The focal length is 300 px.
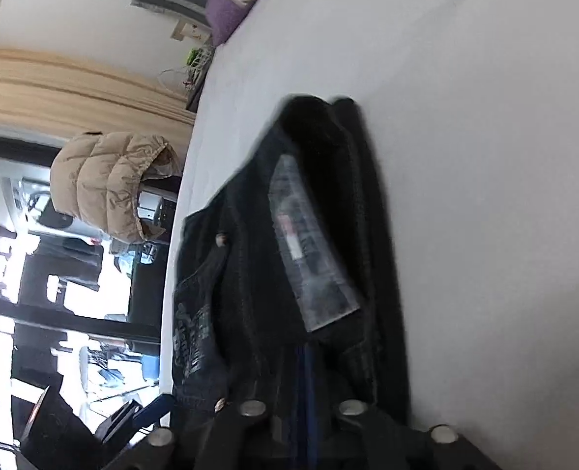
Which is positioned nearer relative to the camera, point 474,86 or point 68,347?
point 474,86

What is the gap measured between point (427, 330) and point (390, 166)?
90 millimetres

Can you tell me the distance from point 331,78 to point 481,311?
222 mm

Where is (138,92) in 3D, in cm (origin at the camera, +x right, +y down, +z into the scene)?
(-95.1, -92.9, 158.5)

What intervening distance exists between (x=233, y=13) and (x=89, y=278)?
7.549ft

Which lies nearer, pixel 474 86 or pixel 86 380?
pixel 474 86

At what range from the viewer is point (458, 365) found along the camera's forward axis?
0.314 ft

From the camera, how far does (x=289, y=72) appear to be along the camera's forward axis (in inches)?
12.70

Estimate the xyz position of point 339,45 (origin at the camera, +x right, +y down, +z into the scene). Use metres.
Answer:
(0.046, -0.184, 0.246)

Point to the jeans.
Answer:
(261, 274)

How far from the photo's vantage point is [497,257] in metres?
0.097

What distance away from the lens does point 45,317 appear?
3.283 ft

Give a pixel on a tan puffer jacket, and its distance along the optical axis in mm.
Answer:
(113, 186), 1181 mm

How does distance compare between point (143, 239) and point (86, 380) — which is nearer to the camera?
point (143, 239)

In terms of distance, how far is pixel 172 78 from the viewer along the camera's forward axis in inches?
71.31

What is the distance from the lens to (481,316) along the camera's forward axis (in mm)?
95

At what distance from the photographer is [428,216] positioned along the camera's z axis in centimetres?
12.9

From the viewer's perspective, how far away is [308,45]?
0.307 meters

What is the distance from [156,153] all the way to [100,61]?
1107 millimetres
